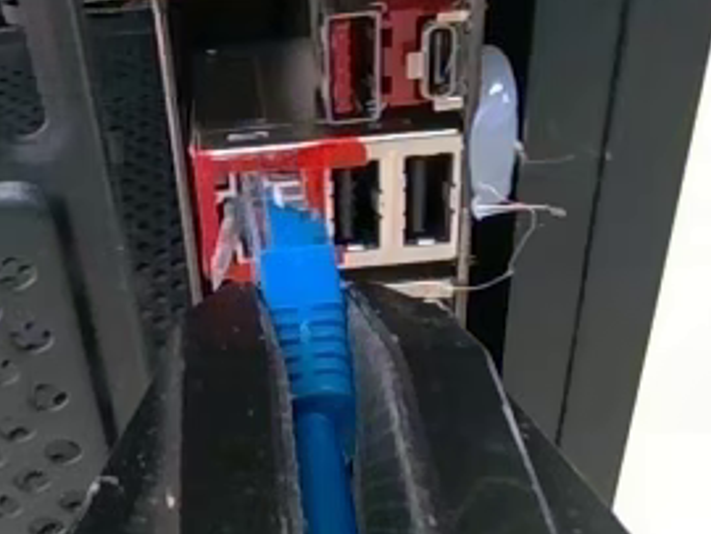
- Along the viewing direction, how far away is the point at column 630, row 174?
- Approximately 0.13 metres
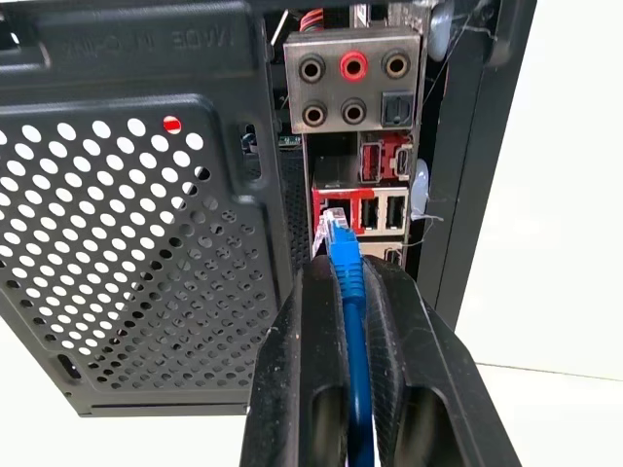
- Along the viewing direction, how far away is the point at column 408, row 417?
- Approximately 0.06 metres
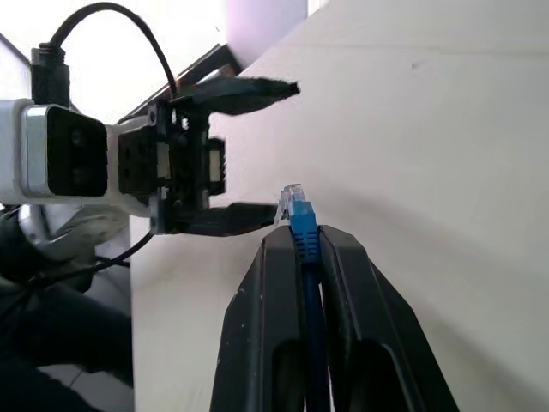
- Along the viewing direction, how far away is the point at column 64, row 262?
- Approximately 0.30 metres
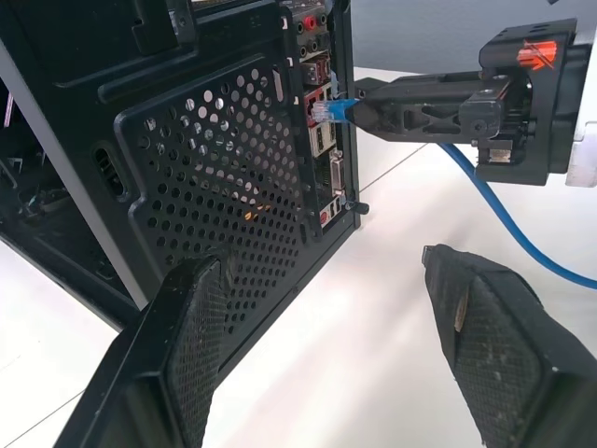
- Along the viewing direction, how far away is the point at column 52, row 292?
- Approximately 0.32 metres
